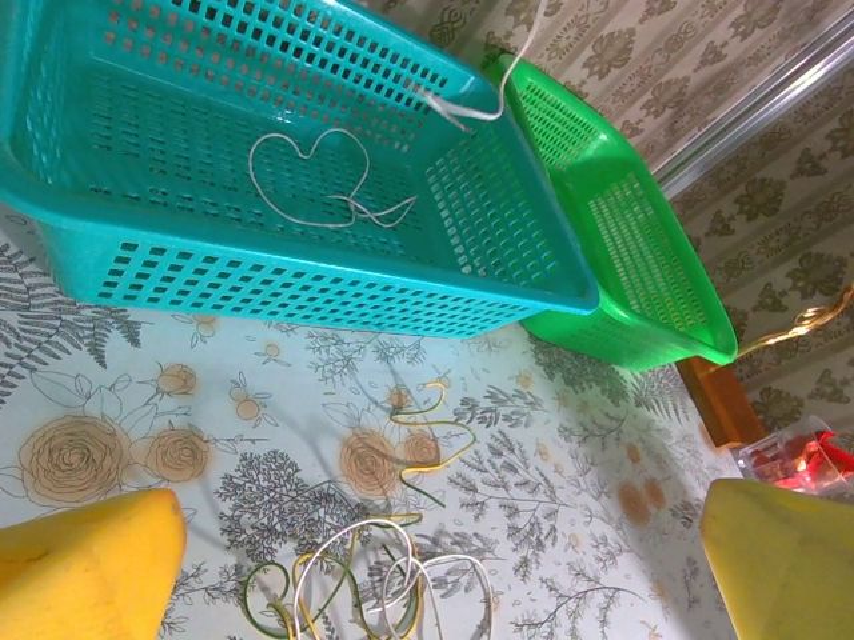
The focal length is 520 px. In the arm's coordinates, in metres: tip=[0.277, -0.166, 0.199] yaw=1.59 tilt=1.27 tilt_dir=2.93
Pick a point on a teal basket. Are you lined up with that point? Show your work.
Teal basket: pixel (138, 103)
Where the gripper would land if lowered vertically: below the image
Gap right in the image ≈ -0.125 m
Gap up in the image ≈ 0.300 m
Image right, in the arm's axes = (cos(yaw), sin(yaw)) = (cos(1.59), sin(1.59)) = (-0.019, 1.000)
Image up, in the arm's axes = (-sin(yaw), cos(yaw)) = (-1.000, -0.019)
Move = gap right · image right + gap up · image up = -0.125 · (-0.019, 1.000) + 0.300 · (-1.000, -0.019) = (-0.298, -0.131) m
New position = tip + move = (0.277, -0.166) + (-0.298, -0.131) = (-0.021, -0.297) m
Length of the move = √((-0.298)² + (-0.131)²) = 0.326 m
Lined up (within 0.02 m)? 0.326 ≥ 0.02, so no
